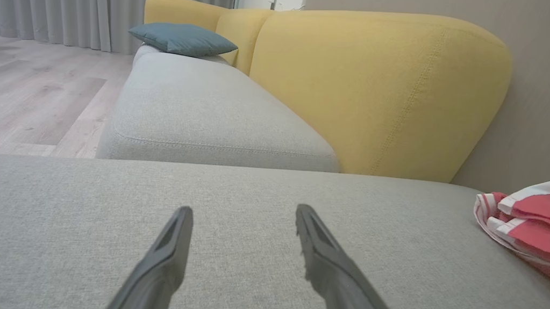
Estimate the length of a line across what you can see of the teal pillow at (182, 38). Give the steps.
Physical size ~ 65.8 cm
Edges: (130, 30), (237, 48)
Size in the image = sqrt((237 - 130)**2 + (48 - 30)**2) = 109 px
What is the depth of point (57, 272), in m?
0.183
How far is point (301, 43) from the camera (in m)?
0.953
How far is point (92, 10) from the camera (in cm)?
282.2
